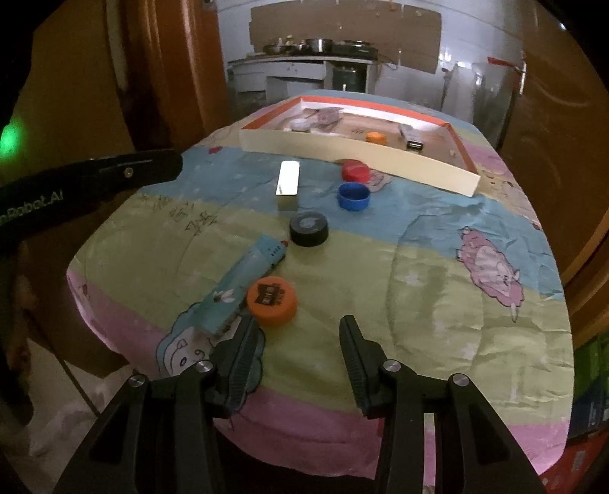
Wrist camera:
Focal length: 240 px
the orange lid @ (271, 297) grip opening: 1.1 inches
the black cap @ (309, 225) width: 1.1 inches
the red cap @ (356, 170) depth value: 9.0 inches
